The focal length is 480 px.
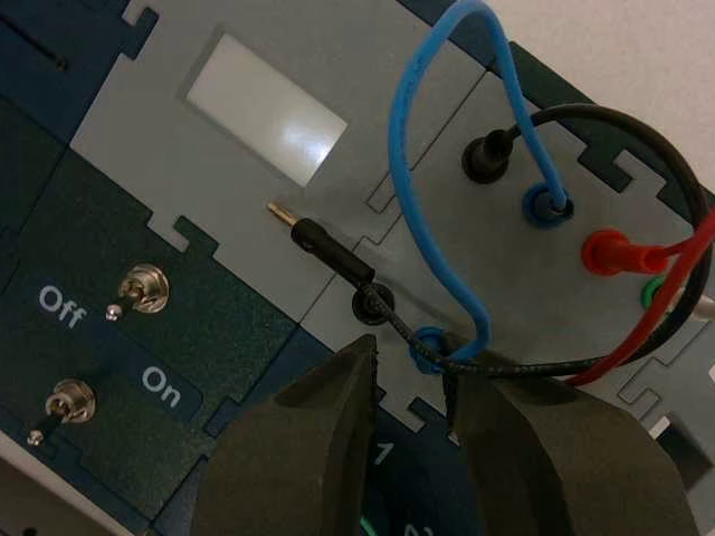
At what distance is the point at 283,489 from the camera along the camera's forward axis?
0.070m

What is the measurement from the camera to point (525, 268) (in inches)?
5.87

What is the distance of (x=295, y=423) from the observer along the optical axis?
8.3 centimetres

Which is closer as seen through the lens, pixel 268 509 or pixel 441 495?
pixel 268 509

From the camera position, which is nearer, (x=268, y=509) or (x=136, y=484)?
(x=268, y=509)

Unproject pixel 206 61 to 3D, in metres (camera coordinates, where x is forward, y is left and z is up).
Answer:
(0.157, 0.049, 0.068)

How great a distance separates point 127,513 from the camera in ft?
0.622

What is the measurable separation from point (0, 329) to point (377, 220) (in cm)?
14.9

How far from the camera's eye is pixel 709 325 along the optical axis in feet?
0.465

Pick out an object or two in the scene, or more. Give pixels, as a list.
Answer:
- black wire (704, 212)
- blue wire (399, 122)

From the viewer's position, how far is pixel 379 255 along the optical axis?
156 mm

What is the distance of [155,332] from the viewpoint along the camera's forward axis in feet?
0.572

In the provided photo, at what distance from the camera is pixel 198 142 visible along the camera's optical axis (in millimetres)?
162

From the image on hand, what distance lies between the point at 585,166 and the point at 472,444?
0.089 meters

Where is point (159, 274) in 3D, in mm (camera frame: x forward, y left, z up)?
(170, 69, -2)

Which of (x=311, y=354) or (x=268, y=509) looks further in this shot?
(x=311, y=354)

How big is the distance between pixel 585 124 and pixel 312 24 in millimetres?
90

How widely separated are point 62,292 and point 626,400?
200 mm
